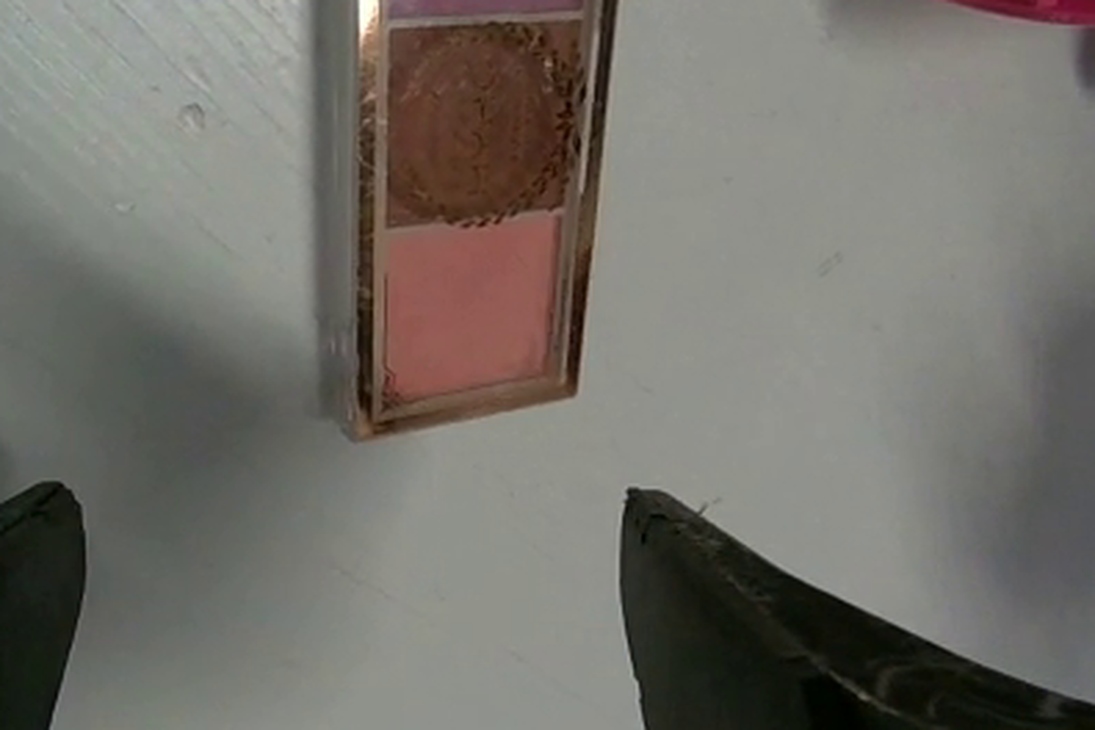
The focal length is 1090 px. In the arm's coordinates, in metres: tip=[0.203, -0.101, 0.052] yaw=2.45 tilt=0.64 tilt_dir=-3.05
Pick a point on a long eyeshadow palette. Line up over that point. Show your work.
Long eyeshadow palette: at (476, 87)
Spot straight below the gripper: (239, 392)
Offset right in the image ~ 0.039 m
Offset up in the image ~ 0.049 m
Image right, in the arm's axes = (cos(yaw), sin(yaw)) = (cos(2.45), sin(2.45)) = (-0.770, 0.638)
Image up, in the arm's axes = (-sin(yaw), cos(yaw)) = (-0.638, -0.770)
Move = offset right * image right + offset up * image up = 0.039 * (-0.770, 0.638) + 0.049 * (-0.638, -0.770) = (-0.061, -0.013) m
New position = tip + move = (0.203, -0.101) + (-0.061, -0.013) = (0.142, -0.114) m
Length of the move = sqrt((-0.061)**2 + (-0.013)**2) = 0.062 m
Lined up already (within 0.02 m)? 0.062 >= 0.02, so no
